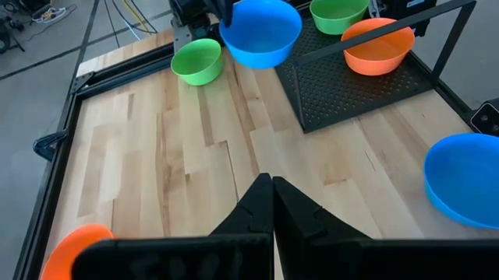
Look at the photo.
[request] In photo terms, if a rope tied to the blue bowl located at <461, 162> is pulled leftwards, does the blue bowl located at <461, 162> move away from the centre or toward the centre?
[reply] Toward the centre
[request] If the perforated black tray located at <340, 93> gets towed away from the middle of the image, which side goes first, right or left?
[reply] Right
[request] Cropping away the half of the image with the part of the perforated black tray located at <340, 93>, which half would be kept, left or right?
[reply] Left
